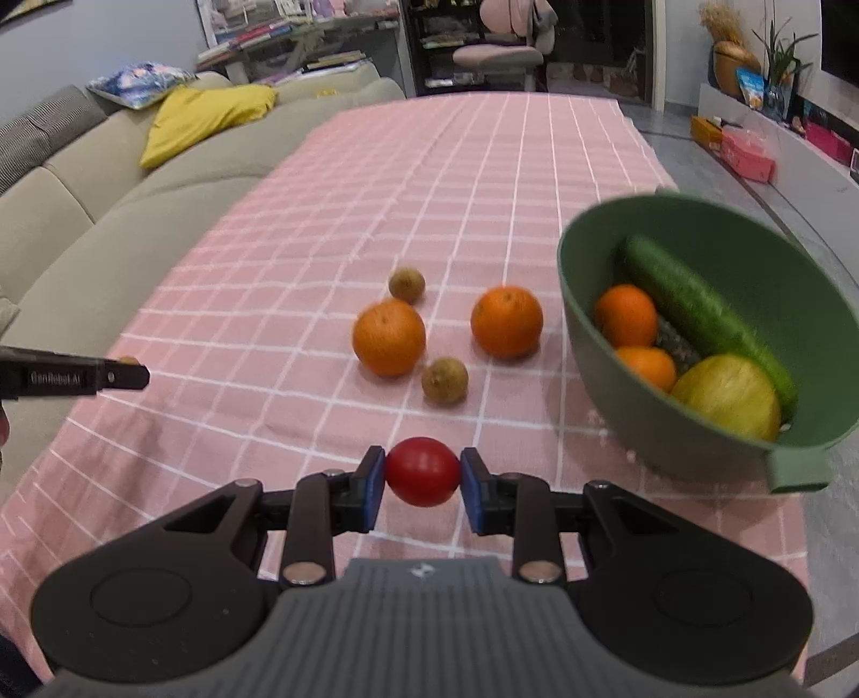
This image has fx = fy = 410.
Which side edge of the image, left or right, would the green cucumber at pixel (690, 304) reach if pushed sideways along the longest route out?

Left

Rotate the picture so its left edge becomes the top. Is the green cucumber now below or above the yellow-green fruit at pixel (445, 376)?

Below

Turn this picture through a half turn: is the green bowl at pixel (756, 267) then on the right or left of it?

Left

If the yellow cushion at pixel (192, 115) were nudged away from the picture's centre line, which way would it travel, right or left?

Left

